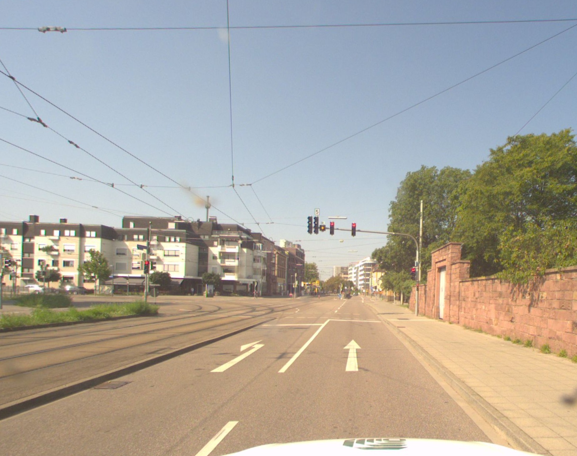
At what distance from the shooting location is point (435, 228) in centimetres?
3557

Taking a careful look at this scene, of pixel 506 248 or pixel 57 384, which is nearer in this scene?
pixel 57 384

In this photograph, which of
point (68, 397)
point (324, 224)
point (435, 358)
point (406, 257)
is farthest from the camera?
point (406, 257)

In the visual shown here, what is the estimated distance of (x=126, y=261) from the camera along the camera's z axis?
267 ft

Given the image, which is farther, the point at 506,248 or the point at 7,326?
the point at 7,326

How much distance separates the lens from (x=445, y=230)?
33.4 metres

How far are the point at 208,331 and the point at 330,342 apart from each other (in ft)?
17.1

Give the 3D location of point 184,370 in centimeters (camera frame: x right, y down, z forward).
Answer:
(-199, 280, 790)

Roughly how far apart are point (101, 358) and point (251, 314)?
1616 cm

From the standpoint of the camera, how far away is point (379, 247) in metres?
35.7

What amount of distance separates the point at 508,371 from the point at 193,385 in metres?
5.44

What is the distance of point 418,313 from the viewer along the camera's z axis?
2518 centimetres

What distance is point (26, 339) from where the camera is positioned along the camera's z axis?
12.3 metres

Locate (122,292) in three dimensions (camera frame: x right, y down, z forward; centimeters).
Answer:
(-2761, 1143, 7312)

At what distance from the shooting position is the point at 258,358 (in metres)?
9.09

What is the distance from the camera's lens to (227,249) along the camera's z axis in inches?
3275

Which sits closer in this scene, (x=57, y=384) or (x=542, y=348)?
(x=57, y=384)

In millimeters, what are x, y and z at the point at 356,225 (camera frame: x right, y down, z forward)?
(4503, -215, 24651)

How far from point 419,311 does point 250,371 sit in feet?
70.2

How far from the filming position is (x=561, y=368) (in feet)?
19.0

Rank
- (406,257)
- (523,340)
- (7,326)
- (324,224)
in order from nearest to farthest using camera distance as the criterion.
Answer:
(523,340) → (7,326) → (324,224) → (406,257)

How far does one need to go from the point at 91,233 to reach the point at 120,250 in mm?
5246

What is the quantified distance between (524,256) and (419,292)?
1841 cm
